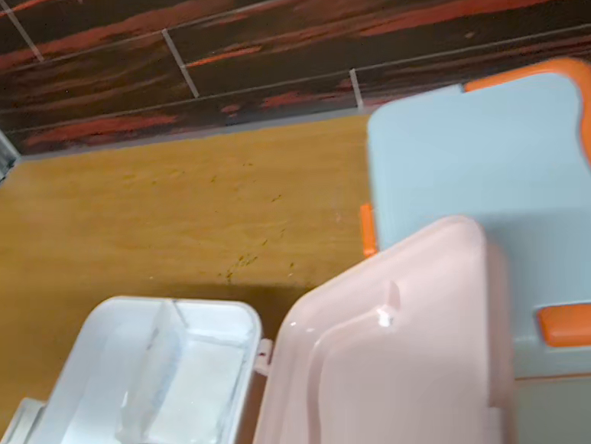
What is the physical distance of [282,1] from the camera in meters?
0.62

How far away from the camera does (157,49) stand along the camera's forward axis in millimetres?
685

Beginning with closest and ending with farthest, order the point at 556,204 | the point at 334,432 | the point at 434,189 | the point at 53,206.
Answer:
1. the point at 334,432
2. the point at 556,204
3. the point at 434,189
4. the point at 53,206

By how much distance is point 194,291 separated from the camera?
56.7 centimetres

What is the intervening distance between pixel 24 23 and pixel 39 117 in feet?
0.57

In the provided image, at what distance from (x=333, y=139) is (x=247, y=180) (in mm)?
117

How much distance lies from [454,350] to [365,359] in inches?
2.33

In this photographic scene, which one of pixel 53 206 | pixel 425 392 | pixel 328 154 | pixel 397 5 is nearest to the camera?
pixel 425 392

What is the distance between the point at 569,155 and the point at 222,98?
0.49m

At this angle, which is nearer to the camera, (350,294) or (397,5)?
(350,294)

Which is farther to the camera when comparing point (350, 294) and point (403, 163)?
point (403, 163)

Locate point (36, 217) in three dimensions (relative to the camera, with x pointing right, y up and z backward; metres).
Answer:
(-0.412, 0.008, -0.755)

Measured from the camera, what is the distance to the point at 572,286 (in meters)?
0.29

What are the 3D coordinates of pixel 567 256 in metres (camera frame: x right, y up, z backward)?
(0.135, -0.016, -0.296)

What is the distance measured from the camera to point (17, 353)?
1.901 ft

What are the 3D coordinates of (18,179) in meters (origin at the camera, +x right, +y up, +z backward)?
(-0.497, 0.072, -0.846)

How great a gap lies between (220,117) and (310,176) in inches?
7.81

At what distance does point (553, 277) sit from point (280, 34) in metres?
0.45

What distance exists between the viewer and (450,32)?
619 mm

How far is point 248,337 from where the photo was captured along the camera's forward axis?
14.11 inches

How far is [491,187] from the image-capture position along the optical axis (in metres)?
0.34

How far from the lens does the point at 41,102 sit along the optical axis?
2.605ft

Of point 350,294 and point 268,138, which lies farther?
point 268,138
